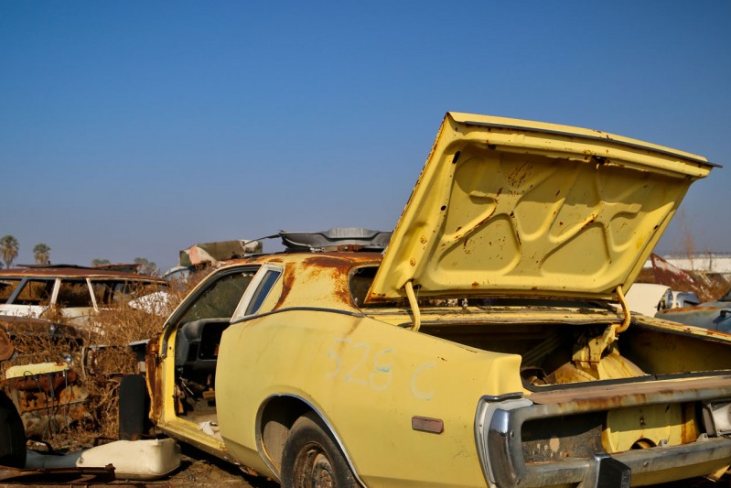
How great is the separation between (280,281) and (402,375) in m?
1.37

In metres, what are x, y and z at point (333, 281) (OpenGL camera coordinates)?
(-0.16, -0.20, -3.92)

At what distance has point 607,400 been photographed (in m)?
3.01

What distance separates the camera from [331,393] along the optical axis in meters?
3.41

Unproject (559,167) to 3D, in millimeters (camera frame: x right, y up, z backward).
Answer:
(954, 377, -3705)

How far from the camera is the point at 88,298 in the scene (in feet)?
34.2

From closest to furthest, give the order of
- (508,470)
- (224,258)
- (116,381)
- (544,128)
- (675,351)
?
(508,470) < (544,128) < (675,351) < (116,381) < (224,258)

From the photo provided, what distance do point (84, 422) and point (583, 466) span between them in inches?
186

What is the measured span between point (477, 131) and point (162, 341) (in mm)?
2901

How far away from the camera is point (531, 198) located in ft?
12.4

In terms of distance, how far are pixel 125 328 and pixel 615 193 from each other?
5908mm

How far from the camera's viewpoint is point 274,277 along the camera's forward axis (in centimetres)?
438

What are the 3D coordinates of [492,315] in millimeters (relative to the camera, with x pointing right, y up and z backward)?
(675, -379, -3975)

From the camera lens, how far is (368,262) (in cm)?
405

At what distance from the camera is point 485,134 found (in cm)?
331

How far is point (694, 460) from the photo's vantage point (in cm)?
317

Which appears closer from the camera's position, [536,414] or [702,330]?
[536,414]

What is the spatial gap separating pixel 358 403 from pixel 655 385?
4.33 feet

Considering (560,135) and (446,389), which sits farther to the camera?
(560,135)

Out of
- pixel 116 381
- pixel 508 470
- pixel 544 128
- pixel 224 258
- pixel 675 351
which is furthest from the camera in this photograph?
pixel 224 258

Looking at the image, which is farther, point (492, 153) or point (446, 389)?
point (492, 153)

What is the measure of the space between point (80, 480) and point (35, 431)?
7.35 ft

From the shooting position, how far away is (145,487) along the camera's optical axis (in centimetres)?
382
